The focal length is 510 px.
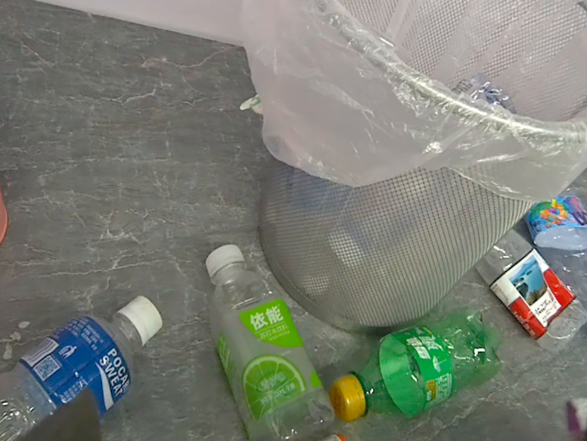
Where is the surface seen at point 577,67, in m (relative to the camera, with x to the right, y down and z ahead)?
(0.235, -0.118, 0.395)

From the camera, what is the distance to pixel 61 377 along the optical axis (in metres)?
0.357

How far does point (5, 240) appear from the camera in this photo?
1.530 feet

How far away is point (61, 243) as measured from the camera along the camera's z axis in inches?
18.80

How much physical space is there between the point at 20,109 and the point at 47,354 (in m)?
0.296

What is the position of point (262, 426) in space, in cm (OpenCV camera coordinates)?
(-2.1, 13.4, 39.1)

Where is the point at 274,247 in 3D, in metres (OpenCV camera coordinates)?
(-0.016, 0.020, 0.488)

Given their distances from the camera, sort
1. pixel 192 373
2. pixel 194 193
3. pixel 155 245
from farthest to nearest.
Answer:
pixel 194 193, pixel 155 245, pixel 192 373

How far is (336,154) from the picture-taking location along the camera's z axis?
31.2cm

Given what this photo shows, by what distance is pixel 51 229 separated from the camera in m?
0.482

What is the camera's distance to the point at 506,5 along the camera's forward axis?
17.41 inches

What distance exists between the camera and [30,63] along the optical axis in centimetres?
58.7

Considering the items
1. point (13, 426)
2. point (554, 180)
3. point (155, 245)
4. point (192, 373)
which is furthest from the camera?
point (155, 245)

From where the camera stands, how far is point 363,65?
27.3 cm

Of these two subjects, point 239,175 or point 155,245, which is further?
point 239,175

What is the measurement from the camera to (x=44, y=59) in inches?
23.47

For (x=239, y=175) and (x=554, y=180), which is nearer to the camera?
(x=554, y=180)

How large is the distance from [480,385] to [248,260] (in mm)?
237

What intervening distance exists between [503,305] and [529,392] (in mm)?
85

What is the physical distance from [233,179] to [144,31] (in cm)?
25.7

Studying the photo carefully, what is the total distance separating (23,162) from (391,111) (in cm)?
39.6

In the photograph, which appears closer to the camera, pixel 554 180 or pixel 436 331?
pixel 554 180

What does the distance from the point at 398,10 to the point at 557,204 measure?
303mm
